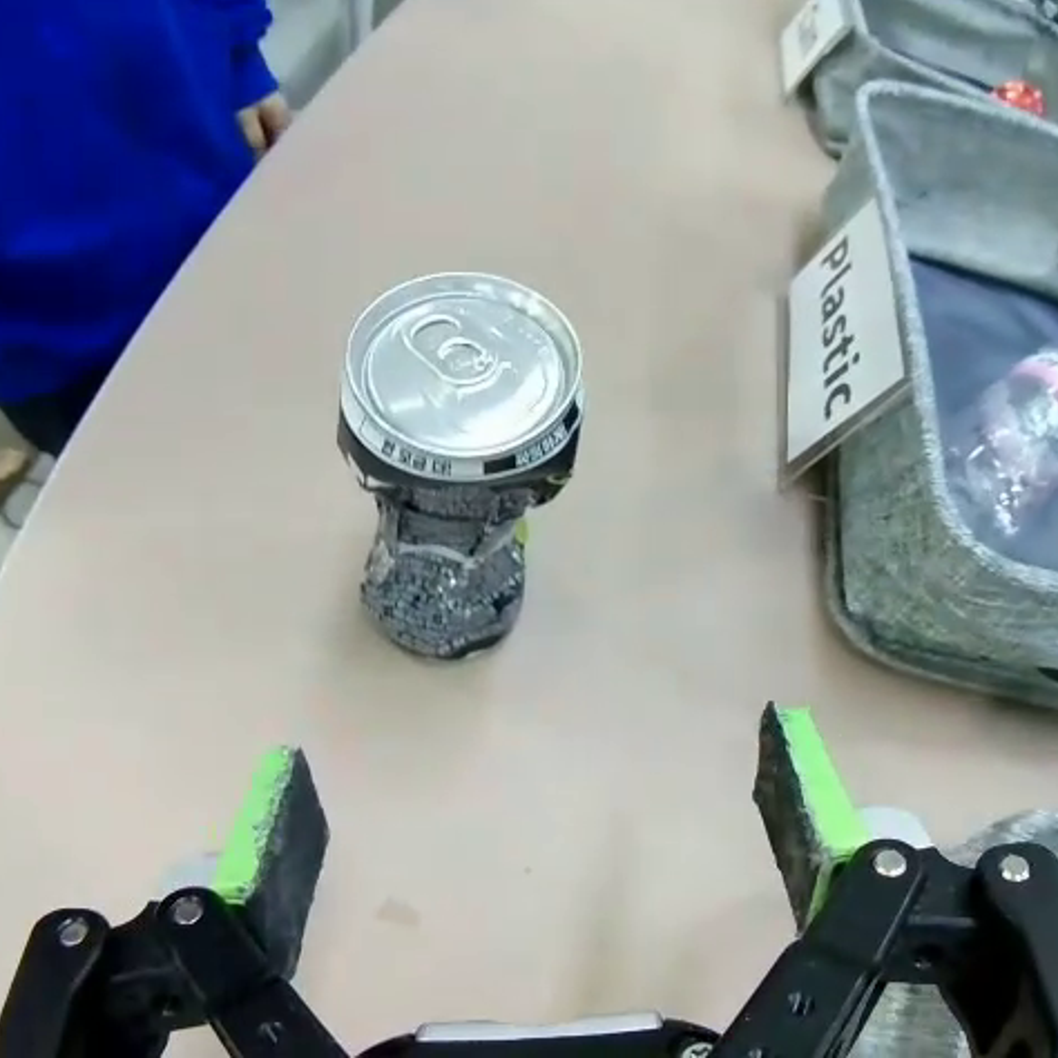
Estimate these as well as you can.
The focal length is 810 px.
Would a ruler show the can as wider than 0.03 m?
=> yes
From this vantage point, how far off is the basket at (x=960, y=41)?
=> about 0.546 m
